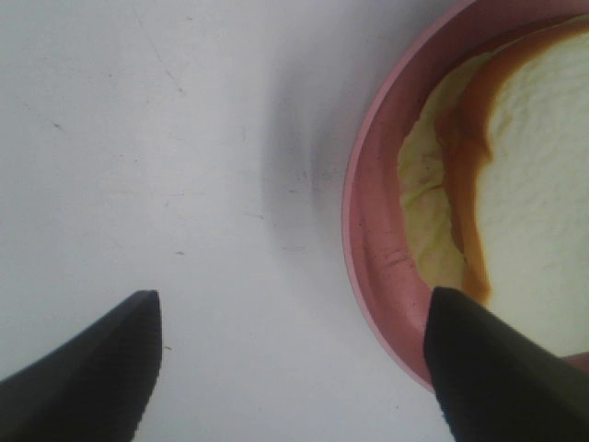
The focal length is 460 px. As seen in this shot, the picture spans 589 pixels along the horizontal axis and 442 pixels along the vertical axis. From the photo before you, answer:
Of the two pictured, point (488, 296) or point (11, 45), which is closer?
point (488, 296)

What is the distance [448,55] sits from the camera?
0.622 ft

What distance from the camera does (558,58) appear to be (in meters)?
0.16

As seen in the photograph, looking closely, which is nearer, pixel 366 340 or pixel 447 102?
pixel 447 102

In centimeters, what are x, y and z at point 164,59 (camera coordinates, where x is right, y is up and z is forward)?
(-5.9, 6.5, 20.9)

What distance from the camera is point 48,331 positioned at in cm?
23.9

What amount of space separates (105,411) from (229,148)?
148 millimetres

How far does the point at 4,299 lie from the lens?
234mm

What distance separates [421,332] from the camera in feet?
0.77

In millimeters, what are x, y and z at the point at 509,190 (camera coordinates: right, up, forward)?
(80, 5, 173)

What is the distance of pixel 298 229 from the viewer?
23.0cm

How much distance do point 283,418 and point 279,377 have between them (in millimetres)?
26

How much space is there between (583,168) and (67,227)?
0.739ft

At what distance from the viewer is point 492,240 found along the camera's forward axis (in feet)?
0.58

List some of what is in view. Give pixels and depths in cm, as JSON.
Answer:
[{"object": "sandwich", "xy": [525, 183], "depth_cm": 17.3}, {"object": "pink plate", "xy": [369, 230], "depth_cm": 21.9}]

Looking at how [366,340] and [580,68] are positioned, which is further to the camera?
[366,340]

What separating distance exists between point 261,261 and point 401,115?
0.10 meters

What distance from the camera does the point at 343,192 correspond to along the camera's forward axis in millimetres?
204
